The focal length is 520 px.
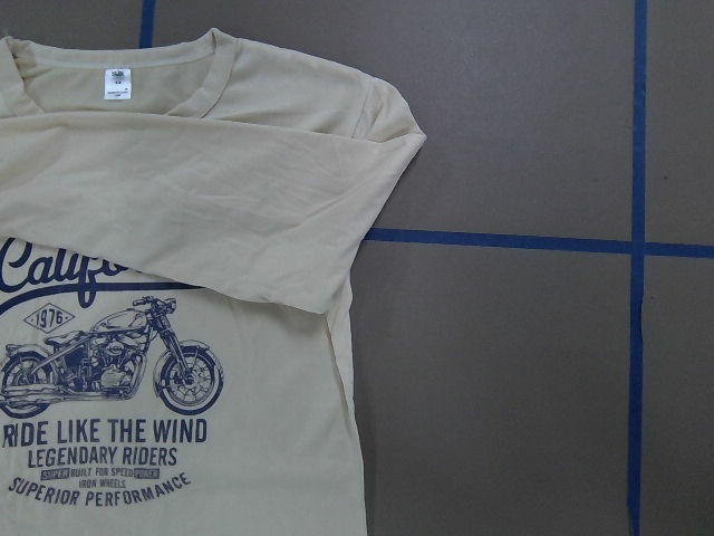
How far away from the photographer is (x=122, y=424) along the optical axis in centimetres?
38.5

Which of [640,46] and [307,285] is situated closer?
[307,285]

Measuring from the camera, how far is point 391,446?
0.385 meters

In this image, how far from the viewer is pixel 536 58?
41.4cm

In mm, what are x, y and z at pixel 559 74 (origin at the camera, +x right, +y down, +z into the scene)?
(161, -154, 412)

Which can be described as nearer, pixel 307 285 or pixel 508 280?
pixel 307 285

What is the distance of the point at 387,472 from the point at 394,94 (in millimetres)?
288

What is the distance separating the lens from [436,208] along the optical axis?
402mm

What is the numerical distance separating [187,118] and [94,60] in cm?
9.3

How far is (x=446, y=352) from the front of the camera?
1.284 ft

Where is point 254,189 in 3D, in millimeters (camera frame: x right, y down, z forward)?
(-80, -59, 397)

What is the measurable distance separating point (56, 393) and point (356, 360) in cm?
22.7

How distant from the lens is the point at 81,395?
0.387m

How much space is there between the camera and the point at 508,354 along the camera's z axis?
0.391 meters

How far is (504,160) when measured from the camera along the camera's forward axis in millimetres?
406

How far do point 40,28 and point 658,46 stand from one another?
19.70 inches

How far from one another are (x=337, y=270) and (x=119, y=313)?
172 millimetres

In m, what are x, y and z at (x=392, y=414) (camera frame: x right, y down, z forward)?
(0.025, 0.111, 0.387)

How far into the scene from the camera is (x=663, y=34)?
415 millimetres

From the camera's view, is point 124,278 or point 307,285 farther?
point 124,278

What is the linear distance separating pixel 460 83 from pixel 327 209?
0.148 metres
